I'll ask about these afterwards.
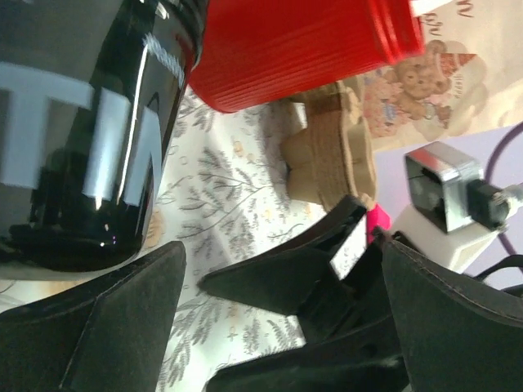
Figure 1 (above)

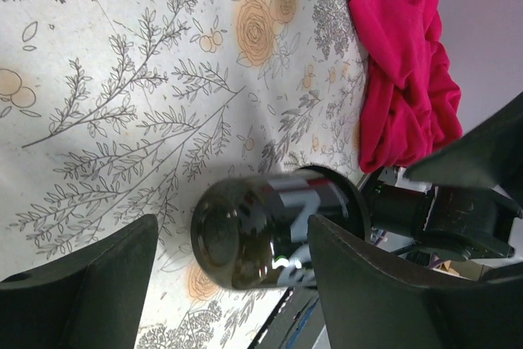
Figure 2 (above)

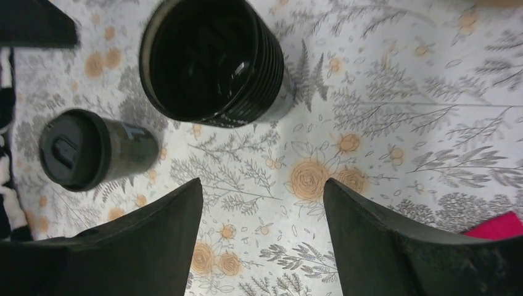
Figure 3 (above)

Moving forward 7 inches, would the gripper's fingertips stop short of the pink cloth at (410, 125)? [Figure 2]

Yes.

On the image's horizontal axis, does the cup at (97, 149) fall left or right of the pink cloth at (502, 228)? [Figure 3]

Left.

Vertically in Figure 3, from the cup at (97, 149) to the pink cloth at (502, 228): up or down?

Down.

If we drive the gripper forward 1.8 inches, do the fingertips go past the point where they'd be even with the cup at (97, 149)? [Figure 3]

No.

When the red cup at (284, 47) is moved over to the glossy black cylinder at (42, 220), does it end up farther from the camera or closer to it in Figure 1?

Closer.

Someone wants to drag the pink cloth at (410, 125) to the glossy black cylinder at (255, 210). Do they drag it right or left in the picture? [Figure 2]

Left.

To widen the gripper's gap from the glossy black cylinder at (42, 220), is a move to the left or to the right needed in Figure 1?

Right.

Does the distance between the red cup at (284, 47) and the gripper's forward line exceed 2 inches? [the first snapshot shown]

No.

